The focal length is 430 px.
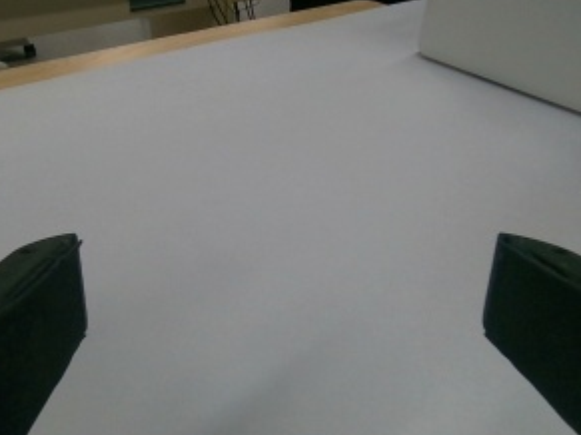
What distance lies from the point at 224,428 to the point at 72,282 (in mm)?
92

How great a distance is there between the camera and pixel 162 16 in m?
1.863

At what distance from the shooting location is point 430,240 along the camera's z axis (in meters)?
0.239

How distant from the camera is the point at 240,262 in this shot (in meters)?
0.209

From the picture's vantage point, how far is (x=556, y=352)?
0.275ft

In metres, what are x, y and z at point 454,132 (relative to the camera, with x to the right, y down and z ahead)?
(0.119, -0.062, 0.336)

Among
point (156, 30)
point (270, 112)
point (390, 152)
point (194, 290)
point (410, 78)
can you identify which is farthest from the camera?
point (156, 30)

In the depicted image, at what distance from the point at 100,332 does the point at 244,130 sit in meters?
0.182

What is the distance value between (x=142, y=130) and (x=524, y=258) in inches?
10.33

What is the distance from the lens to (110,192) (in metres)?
0.238

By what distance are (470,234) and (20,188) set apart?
253 mm

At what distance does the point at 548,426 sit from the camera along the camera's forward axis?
16.6 centimetres

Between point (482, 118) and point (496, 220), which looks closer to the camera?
point (496, 220)

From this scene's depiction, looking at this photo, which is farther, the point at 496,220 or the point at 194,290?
the point at 496,220

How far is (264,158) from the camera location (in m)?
0.282

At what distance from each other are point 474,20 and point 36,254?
1.388ft

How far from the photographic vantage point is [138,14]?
1.407 metres

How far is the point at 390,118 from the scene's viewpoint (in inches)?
13.53

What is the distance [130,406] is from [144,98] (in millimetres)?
251

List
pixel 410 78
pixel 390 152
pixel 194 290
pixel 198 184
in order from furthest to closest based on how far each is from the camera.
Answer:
1. pixel 410 78
2. pixel 390 152
3. pixel 198 184
4. pixel 194 290

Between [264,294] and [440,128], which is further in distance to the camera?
[440,128]

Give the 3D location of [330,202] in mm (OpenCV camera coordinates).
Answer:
(22, -9, 255)

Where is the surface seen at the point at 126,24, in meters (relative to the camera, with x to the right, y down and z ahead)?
(-0.842, -0.991, 2.150)
